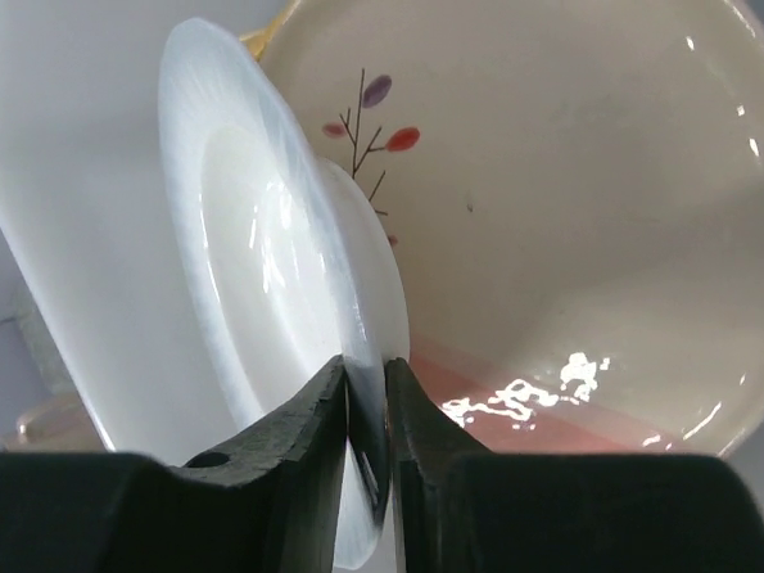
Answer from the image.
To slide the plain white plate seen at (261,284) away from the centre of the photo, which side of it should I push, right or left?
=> right
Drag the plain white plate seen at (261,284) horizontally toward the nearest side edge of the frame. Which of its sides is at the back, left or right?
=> right
